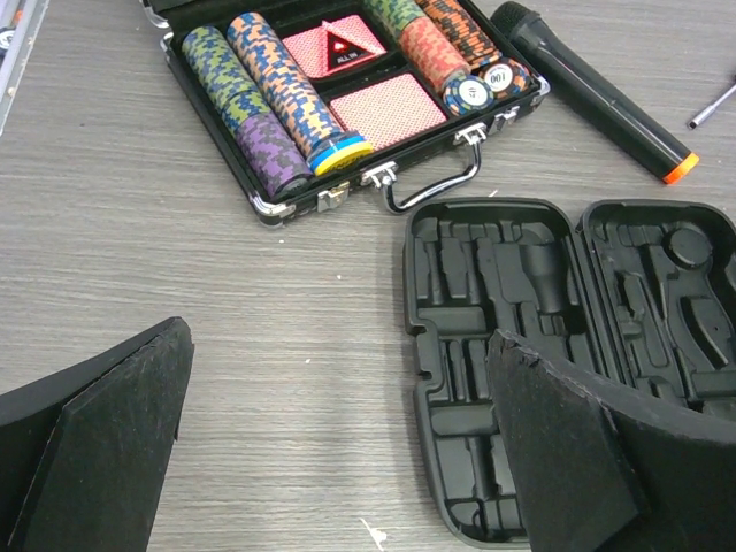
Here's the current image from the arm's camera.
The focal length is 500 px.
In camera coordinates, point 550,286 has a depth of 40.7 cm.
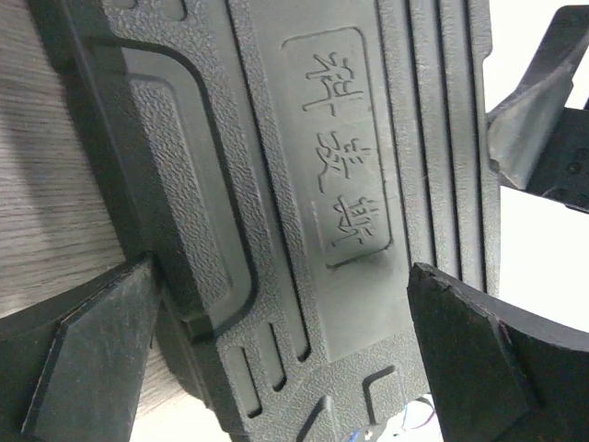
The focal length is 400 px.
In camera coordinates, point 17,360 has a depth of 6.9 cm.
